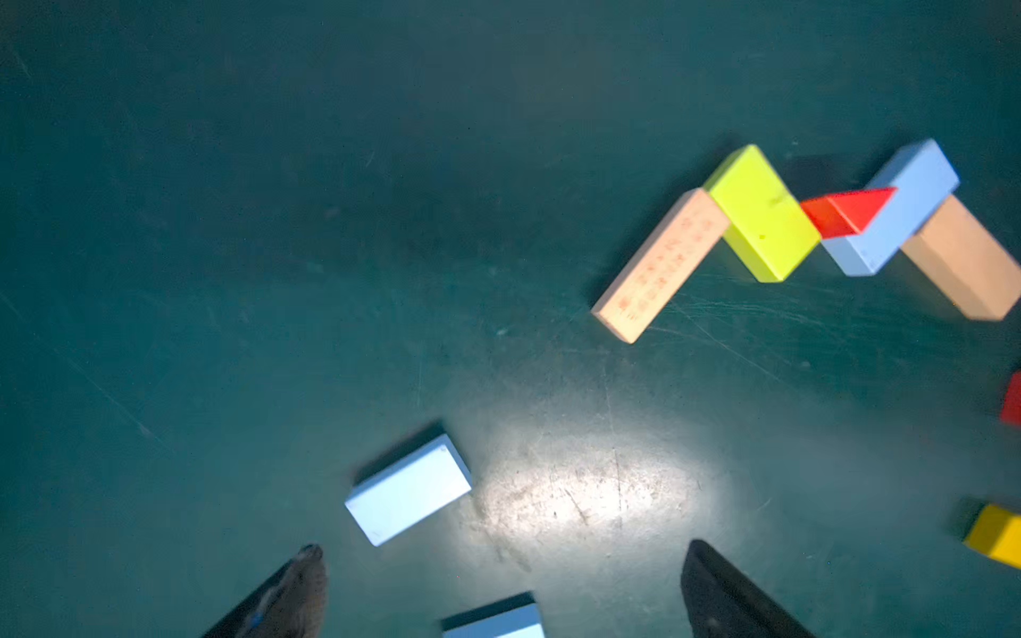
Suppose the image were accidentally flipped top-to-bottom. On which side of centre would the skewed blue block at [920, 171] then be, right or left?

right

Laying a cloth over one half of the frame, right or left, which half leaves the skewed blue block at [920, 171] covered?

right

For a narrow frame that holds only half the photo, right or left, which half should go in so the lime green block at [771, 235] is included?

right

